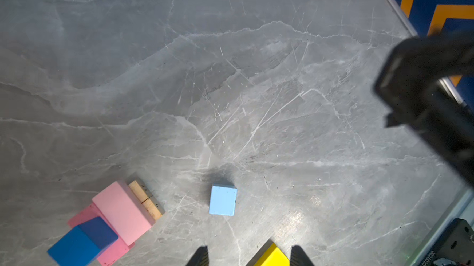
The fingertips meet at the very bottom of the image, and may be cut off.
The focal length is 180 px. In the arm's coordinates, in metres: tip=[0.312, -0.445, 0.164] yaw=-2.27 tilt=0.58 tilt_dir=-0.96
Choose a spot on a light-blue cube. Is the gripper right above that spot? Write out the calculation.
Light-blue cube: pixel (223, 196)
Going straight down, the gripper lands at: (230, 211)
Offset right in the picture ≈ -0.009 m
Offset up in the picture ≈ 0.016 m
Picture right, in the arm's axes = (cos(yaw), sin(yaw)) = (cos(-2.27), sin(-2.27)) = (-0.644, -0.765)
Picture up, in the arm's axes = (-sin(yaw), cos(yaw)) = (0.765, -0.644)
Move = offset right × picture right + offset up × picture up = -0.009 × (-0.644, -0.765) + 0.016 × (0.765, -0.644) = (0.018, -0.003) m
Target = tip + move = (0.312, -0.445) + (0.018, -0.003) = (0.330, -0.448) m
Distance to move = √(0.018² + (-0.003)²) = 0.018 m
Lined up (within 0.02 m)? 0.018 < 0.02, so yes
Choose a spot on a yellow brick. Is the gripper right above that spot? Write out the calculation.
Yellow brick: pixel (271, 265)
Going straight down, the gripper lands at: (230, 211)
Offset right in the picture ≈ 0.053 m
Offset up in the picture ≈ -0.069 m
Picture right, in the arm's axes = (cos(yaw), sin(yaw)) = (cos(-2.27), sin(-2.27)) = (-0.644, -0.765)
Picture up, in the arm's axes = (-sin(yaw), cos(yaw)) = (0.765, -0.644)
Move = offset right × picture right + offset up × picture up = 0.053 × (-0.644, -0.765) + (-0.069) × (0.765, -0.644) = (-0.087, 0.004) m
Target = tip + move = (0.312, -0.445) + (-0.087, 0.004) = (0.225, -0.441) m
Distance to move = √((-0.087)² + 0.004²) = 0.087 m
Lined up (within 0.02 m)? 0.087 ≥ 0.02, so no
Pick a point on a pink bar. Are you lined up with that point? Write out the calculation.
Pink bar: pixel (130, 220)
Going straight down, the gripper lands at: (230, 211)
Offset right in the picture ≈ -0.107 m
Offset up in the picture ≈ -0.005 m
Picture right, in the arm's axes = (cos(yaw), sin(yaw)) = (cos(-2.27), sin(-2.27)) = (-0.644, -0.765)
Picture up, in the arm's axes = (-sin(yaw), cos(yaw)) = (0.765, -0.644)
Move = offset right × picture right + offset up × picture up = -0.107 × (-0.644, -0.765) + (-0.005) × (0.765, -0.644) = (0.065, 0.085) m
Target = tip + move = (0.312, -0.445) + (0.065, 0.085) = (0.377, -0.360) m
Distance to move = √(0.065² + 0.085²) = 0.107 m
Lined up (within 0.02 m)? 0.107 ≥ 0.02, so no
